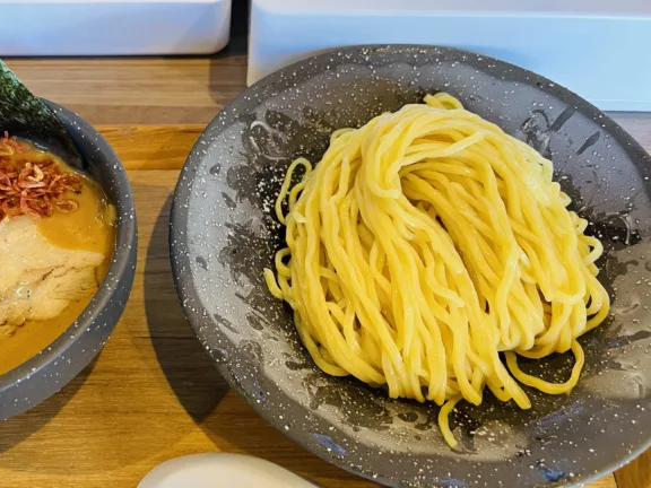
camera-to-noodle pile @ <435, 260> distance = 0.434 meters.
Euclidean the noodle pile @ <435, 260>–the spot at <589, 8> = 0.177 meters.
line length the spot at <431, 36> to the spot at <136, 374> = 0.249 meters.
